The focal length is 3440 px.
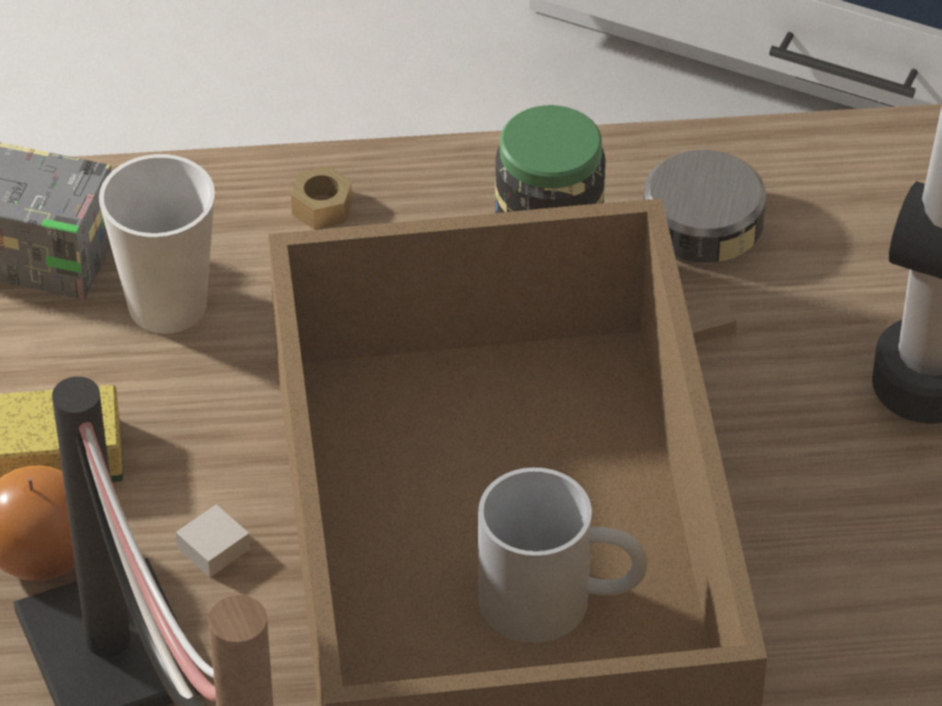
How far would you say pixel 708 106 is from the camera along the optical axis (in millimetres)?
3692

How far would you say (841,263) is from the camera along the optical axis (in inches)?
94.15

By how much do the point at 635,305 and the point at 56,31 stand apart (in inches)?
62.39

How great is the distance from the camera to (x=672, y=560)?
2.213 metres

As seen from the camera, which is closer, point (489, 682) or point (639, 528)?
point (489, 682)

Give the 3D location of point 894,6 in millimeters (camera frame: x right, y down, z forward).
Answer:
(445, -364, 3609)

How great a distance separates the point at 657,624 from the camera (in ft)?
7.147

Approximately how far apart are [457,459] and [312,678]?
19.9 centimetres

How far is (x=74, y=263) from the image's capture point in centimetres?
234.2

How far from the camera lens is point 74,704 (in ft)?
6.963

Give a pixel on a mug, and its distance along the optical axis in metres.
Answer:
[543,555], 2.103 metres

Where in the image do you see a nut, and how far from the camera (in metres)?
(321, 187), 2.429 metres

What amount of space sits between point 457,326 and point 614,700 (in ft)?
1.240

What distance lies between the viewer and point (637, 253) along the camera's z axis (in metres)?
2.287

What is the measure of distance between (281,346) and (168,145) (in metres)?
1.502

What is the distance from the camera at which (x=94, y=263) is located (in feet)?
7.780

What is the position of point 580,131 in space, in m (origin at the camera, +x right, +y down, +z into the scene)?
(0.073, -0.147, 2.290)

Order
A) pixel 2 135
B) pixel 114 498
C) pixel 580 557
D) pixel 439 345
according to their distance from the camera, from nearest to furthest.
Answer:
pixel 114 498
pixel 580 557
pixel 439 345
pixel 2 135

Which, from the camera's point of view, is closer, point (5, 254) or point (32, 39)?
point (5, 254)
